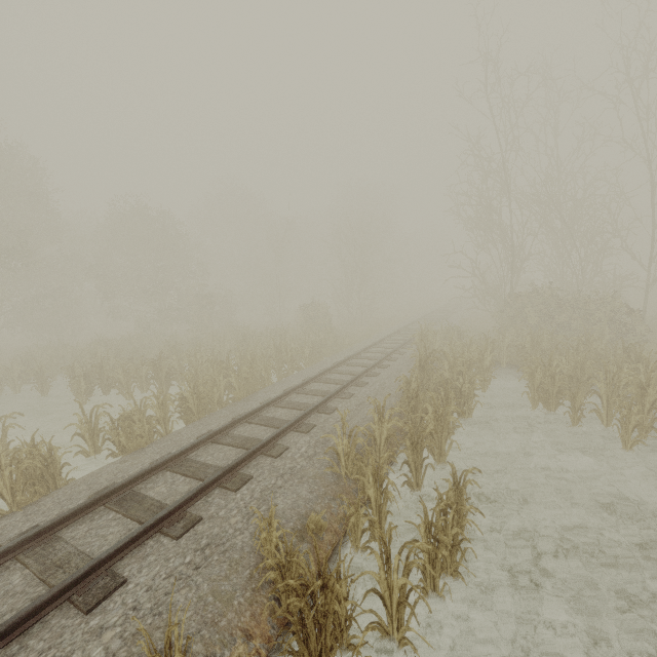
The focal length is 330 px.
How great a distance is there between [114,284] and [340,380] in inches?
915

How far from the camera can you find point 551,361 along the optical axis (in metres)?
10.3

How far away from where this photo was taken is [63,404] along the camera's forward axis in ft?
47.6

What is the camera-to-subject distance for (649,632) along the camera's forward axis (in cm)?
411

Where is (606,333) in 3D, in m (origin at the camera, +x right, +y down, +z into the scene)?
(11.42, 0.19, 13.52)

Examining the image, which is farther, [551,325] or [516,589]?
[551,325]

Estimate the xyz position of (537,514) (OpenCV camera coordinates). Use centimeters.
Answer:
(391, 349, 616)

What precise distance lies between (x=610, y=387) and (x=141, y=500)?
438 inches

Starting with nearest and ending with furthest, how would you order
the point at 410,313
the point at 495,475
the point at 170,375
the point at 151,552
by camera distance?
the point at 151,552, the point at 495,475, the point at 170,375, the point at 410,313

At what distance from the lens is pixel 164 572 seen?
443 cm

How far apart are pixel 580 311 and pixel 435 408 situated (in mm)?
13916

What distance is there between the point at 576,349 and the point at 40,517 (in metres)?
15.3

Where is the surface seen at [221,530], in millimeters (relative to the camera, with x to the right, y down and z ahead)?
(-1691, 3181, 5180)

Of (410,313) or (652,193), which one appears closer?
(652,193)

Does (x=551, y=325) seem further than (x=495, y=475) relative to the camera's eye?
Yes

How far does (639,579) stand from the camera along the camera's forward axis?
15.7ft

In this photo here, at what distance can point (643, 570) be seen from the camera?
4.91m

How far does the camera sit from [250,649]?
3.87m

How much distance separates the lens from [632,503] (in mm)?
6211

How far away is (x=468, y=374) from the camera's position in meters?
10.8

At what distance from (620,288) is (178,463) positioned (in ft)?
74.7

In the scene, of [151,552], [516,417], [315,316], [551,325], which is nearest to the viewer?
[151,552]

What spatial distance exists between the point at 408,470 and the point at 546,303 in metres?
14.6
